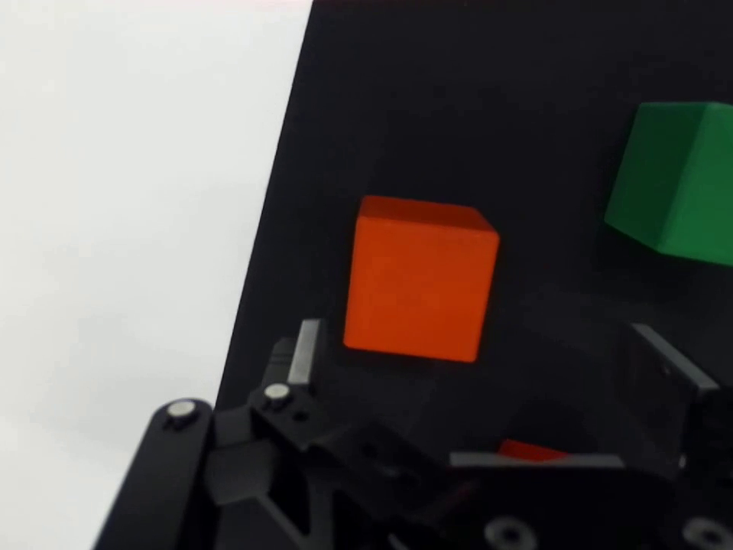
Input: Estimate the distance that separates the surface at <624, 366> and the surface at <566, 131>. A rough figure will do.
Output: ~0.11 m
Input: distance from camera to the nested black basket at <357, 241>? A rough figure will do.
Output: I can't tell, because I don't see any nested black basket.
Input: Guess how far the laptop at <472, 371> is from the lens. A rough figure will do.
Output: I don't see a laptop.
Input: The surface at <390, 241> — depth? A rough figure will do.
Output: ~0.19 m
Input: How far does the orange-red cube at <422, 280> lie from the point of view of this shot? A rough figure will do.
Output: ~0.19 m
